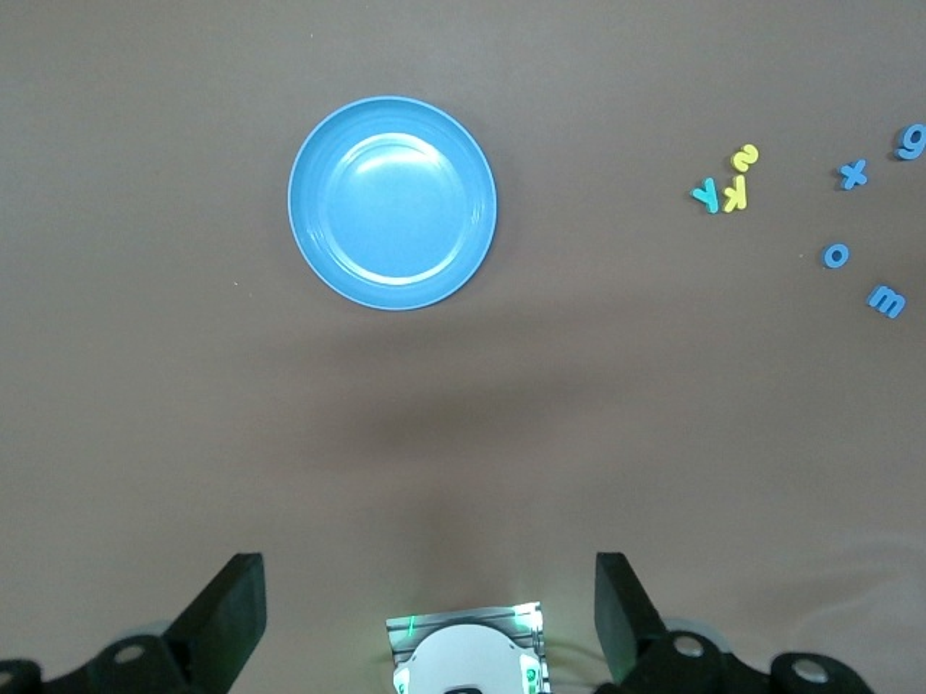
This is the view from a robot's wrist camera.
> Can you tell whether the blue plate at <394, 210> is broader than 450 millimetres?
No.
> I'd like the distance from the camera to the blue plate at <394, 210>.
~21.6 inches.
